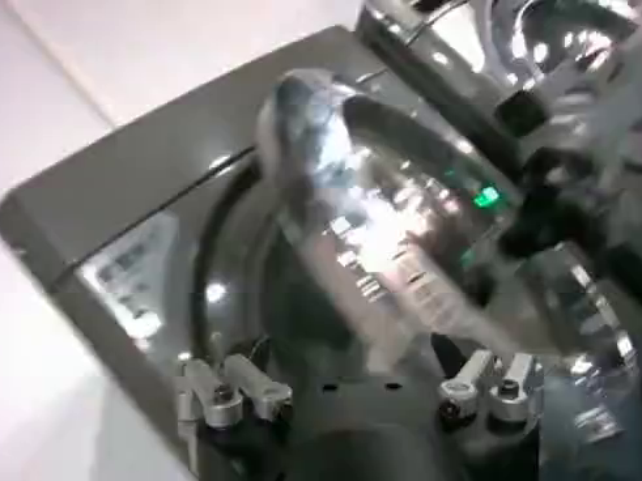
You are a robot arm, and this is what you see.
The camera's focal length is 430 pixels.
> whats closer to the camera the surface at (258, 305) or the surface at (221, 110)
surface at (258, 305)
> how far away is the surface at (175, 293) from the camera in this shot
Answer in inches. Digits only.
21.2
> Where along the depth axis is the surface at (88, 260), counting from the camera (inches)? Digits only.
21.2
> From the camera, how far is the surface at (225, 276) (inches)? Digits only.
22.0
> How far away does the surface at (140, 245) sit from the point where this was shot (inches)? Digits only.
21.8
